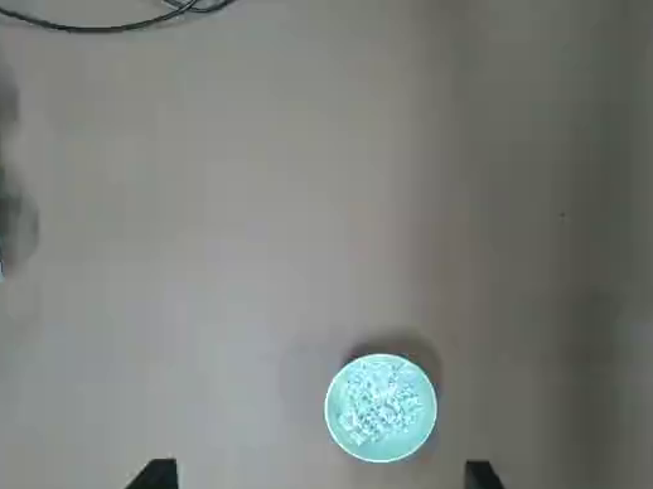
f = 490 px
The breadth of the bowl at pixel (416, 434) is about 13.8 cm.
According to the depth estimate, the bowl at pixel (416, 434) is 61.2 cm from the camera.
